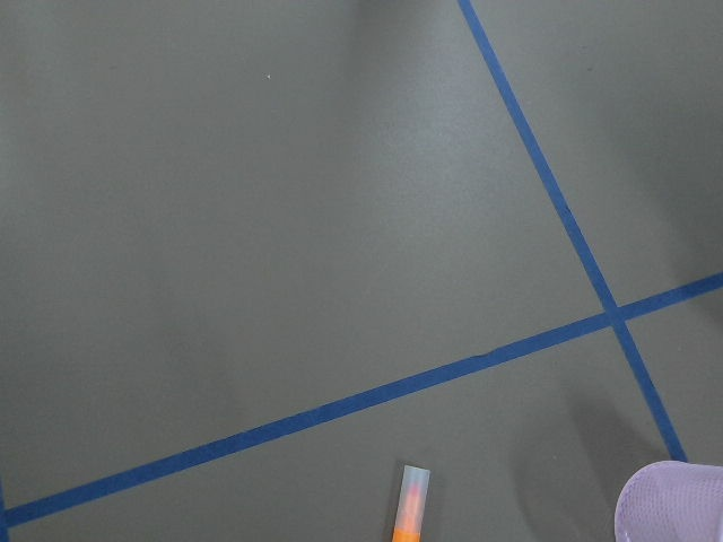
Q: delta depth point (649,75) vs point (249,294)?
A: About 2.7 inches.
Q: Estimate depth: point (266,325).
A: About 13.4 inches.
Q: From where this photo was taken, how far away is point (62,447)?
A: About 12.3 inches.
